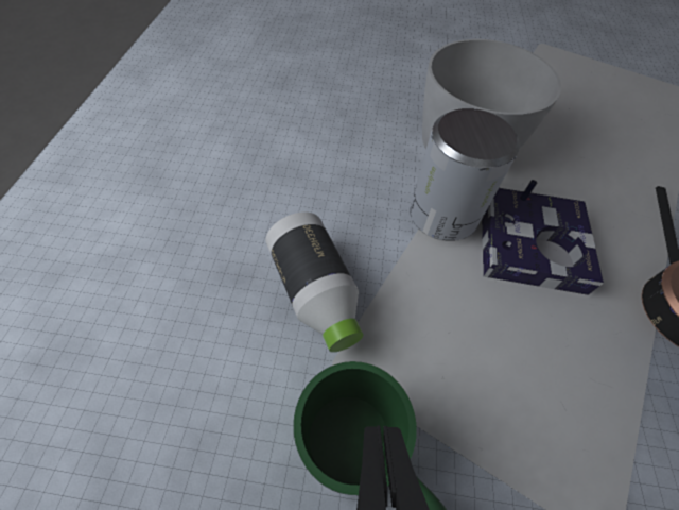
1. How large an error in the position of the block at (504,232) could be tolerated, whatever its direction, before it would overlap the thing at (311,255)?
Around 130 millimetres.
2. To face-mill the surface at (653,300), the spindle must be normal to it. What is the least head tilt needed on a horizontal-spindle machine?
Around 0 degrees.
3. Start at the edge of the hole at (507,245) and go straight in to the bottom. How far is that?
Around 5 millimetres.
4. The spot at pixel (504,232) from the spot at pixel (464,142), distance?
Around 109 millimetres.
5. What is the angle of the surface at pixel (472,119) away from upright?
Around 90 degrees.
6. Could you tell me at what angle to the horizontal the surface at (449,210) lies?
Around 90 degrees.
